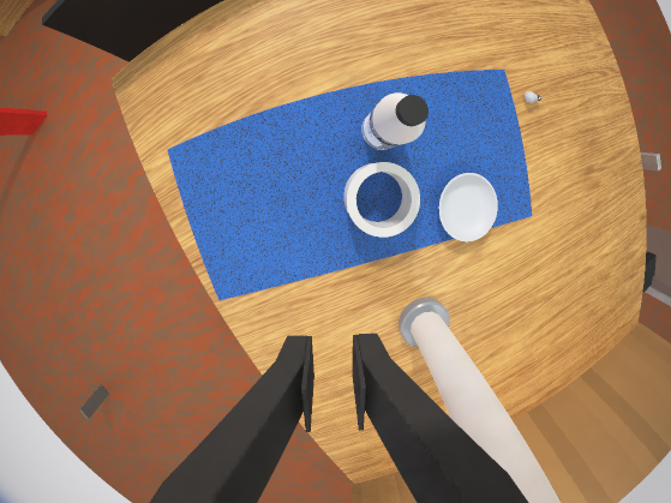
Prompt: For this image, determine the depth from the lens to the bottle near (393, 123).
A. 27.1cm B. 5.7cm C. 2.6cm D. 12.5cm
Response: A.

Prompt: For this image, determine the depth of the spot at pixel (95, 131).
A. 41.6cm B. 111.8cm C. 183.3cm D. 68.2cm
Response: B.

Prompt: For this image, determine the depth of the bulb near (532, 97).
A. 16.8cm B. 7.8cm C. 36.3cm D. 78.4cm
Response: C.

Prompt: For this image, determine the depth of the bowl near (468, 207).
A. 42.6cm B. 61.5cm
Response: A.

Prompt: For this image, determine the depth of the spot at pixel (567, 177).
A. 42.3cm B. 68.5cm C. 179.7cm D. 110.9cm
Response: A.

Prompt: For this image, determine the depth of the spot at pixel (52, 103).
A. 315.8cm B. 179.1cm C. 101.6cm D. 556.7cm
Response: C.

